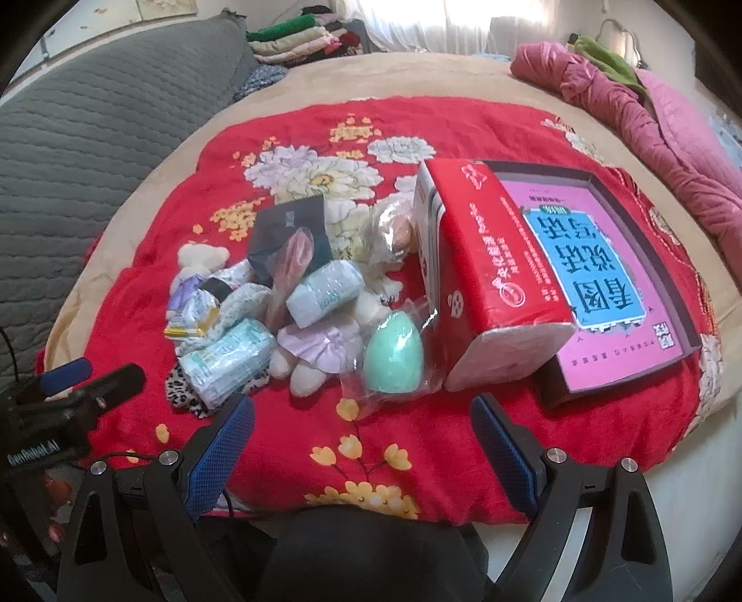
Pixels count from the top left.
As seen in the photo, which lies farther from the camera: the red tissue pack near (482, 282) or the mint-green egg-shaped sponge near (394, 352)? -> The mint-green egg-shaped sponge
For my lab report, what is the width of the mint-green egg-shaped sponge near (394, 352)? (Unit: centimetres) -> 4.0 centimetres
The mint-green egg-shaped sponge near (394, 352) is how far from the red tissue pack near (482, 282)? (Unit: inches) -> 2.8 inches
